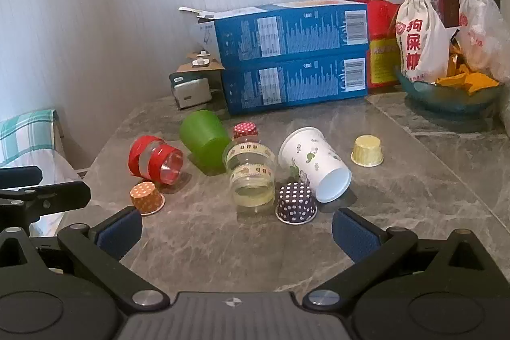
From the camera's view, is the claim 'the white paper cup near (305, 152) is not left of the green plastic cup near (202, 132)' mistaken?
Answer: no
If every pixel's x is replaced by image width minus x, does the green plastic cup near (202, 132) then sit to the left or right of the white paper cup near (305, 152)?
Answer: right
